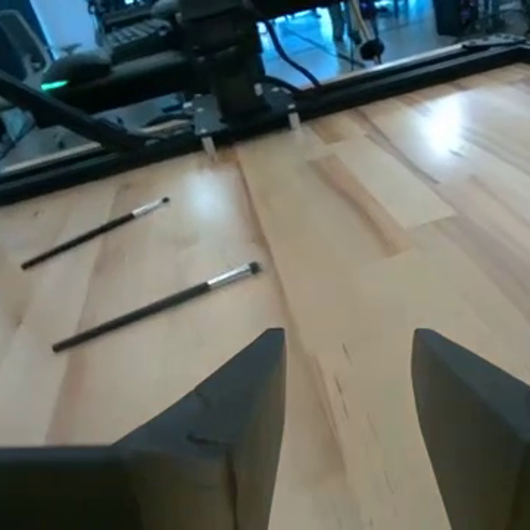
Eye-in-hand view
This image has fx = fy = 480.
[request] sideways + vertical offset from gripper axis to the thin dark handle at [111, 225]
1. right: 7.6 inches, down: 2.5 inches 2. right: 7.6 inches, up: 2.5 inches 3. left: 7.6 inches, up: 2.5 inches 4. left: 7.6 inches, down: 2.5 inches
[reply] 4
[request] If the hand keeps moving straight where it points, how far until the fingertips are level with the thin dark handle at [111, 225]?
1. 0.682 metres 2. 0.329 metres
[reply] 2
